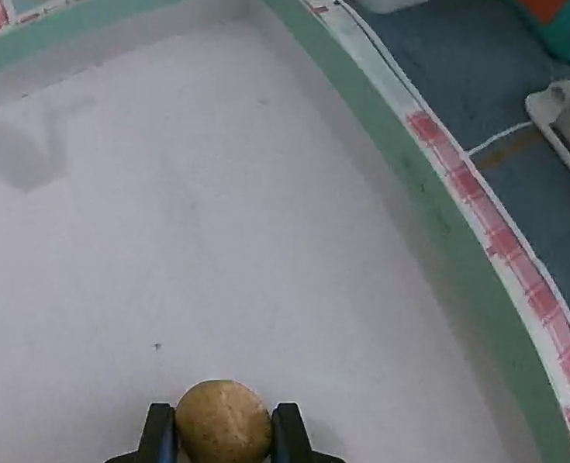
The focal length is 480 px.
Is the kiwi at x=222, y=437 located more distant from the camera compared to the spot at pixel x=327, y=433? no
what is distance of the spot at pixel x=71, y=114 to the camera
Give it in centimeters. 15.9 cm
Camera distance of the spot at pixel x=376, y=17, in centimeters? 21.0 cm
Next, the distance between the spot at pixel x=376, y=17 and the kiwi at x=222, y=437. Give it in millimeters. 195 mm
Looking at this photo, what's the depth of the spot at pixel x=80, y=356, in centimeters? 12.4 cm
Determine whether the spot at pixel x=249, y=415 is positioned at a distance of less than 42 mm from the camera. no
